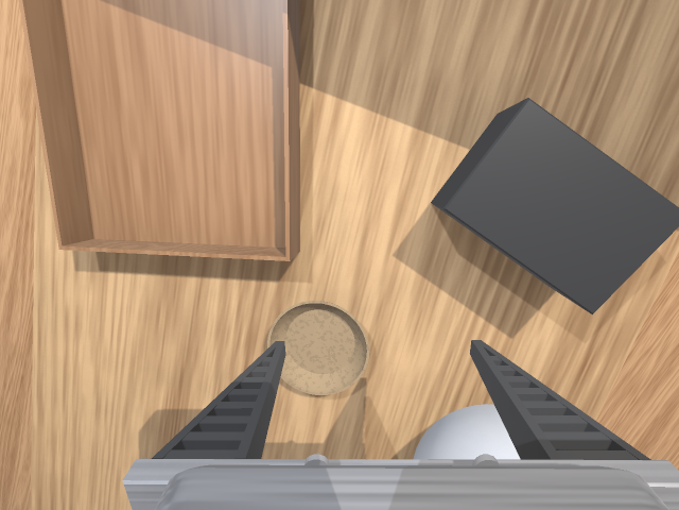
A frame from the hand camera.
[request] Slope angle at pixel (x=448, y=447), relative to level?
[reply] roughly 82 degrees
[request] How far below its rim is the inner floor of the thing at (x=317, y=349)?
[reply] roughly 9 mm
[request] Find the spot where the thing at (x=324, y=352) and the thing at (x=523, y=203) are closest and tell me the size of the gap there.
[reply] roughly 77 mm
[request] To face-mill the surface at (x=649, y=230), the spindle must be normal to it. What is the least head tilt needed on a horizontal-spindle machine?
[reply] roughly 90 degrees
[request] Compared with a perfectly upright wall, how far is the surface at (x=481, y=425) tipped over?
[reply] roughly 10 degrees
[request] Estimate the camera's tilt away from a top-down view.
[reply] roughly 14 degrees
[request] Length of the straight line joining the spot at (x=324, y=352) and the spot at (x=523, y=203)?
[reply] roughly 141 mm
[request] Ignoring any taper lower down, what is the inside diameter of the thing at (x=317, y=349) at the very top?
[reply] roughly 59 mm
